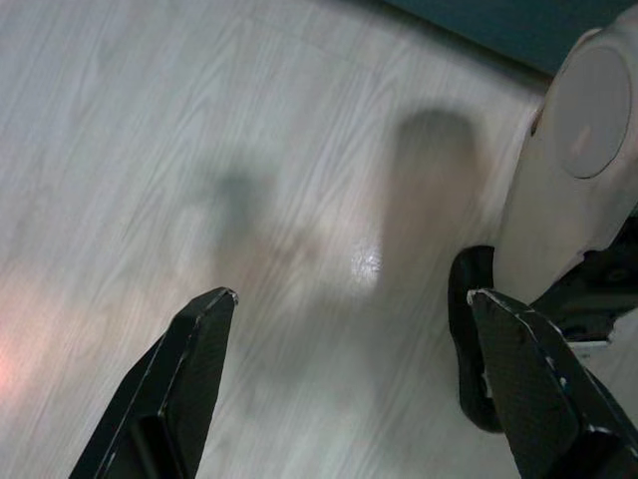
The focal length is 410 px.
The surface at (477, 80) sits 46.0 centimeters from the camera.
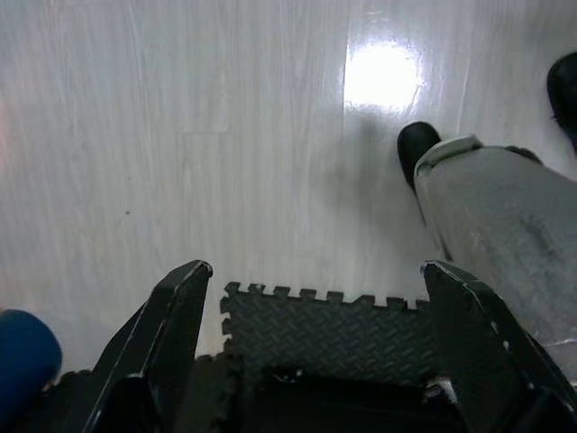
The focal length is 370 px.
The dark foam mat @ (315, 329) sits 75.2 centimeters from the camera.
